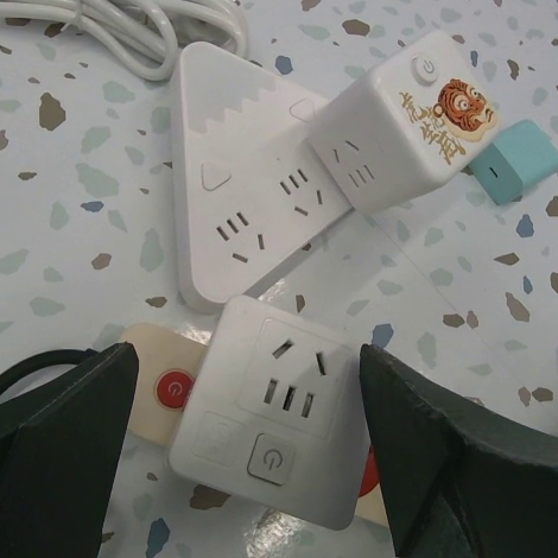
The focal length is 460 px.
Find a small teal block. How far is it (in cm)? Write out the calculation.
Position in the image: (512, 163)
Edges: (482, 184), (549, 137)
Apparent size = sqrt((549 - 482)^2 + (184 - 137)^2) = 82 px
Actual size: about 5.1 cm
Depth = focal length * actual size / apparent size = 460 * 5.1 / 82 = 28.6 cm
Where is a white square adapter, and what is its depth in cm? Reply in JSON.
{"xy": [283, 398], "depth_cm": 14.5}
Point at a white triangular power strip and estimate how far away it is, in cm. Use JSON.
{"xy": [241, 189], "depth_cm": 22.6}
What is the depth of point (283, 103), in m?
0.243
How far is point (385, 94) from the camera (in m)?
0.183
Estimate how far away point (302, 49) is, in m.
0.315
